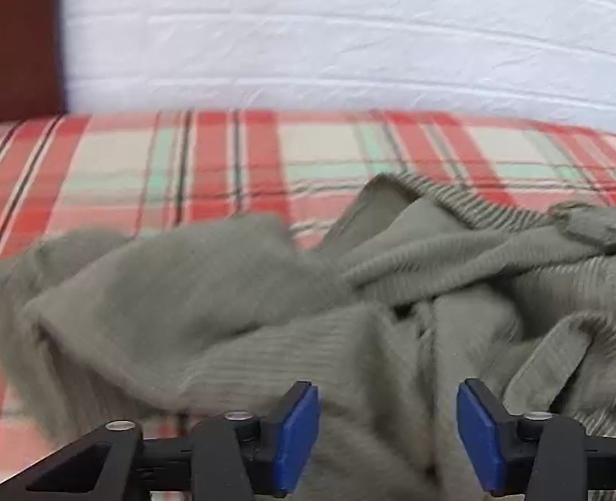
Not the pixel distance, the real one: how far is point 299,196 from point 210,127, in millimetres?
147
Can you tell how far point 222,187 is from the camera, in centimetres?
45.0
